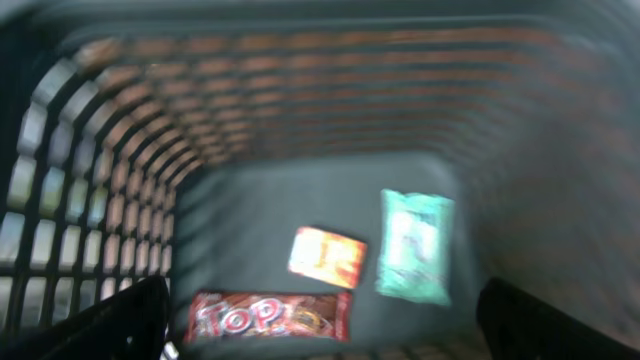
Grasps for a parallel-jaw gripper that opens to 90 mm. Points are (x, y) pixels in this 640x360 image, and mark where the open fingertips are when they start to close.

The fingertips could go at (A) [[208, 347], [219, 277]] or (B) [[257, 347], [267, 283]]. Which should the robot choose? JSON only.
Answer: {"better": "B", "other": "off_balance"}

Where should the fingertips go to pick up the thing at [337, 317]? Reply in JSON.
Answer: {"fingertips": [[267, 347], [272, 284]]}

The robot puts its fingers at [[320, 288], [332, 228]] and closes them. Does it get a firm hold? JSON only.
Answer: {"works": true}

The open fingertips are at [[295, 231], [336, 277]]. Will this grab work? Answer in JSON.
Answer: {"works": false, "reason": "finger_hits_object"}

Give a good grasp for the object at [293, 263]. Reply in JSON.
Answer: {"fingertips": [[321, 287], [336, 230]]}

